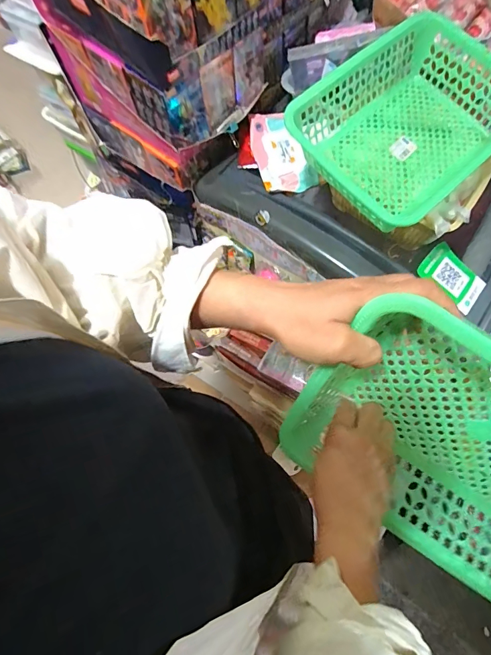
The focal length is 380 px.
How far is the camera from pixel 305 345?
25.9cm

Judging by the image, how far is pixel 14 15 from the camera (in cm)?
67.8

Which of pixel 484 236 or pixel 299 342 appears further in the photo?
pixel 484 236

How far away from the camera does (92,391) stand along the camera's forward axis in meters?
0.225

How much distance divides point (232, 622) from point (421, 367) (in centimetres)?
24.1

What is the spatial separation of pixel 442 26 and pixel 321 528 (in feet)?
2.274

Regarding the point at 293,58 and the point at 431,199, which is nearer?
the point at 431,199

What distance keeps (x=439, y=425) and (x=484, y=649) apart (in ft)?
3.906

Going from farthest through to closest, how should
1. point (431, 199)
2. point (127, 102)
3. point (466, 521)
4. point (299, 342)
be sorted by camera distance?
point (127, 102) → point (431, 199) → point (466, 521) → point (299, 342)

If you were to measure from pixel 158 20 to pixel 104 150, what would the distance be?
33.3 cm

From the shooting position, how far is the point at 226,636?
0.197m

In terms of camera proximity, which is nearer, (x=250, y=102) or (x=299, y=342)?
(x=299, y=342)

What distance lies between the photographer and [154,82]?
1.850 feet

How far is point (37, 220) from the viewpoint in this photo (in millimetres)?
307

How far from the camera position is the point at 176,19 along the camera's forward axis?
0.509 meters

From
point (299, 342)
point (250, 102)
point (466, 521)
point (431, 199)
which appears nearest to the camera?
point (299, 342)

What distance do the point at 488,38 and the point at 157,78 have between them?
54.6 cm

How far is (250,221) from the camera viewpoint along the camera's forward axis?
678mm

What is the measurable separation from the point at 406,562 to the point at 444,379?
1129mm

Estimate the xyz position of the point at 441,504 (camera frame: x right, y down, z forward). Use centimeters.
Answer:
(21.1, 19.0, 35.9)

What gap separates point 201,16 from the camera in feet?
1.725

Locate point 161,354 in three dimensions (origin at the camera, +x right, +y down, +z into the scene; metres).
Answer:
(-0.062, 0.025, 0.320)

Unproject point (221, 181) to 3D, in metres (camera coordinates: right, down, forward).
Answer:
(-0.029, -0.249, 0.705)
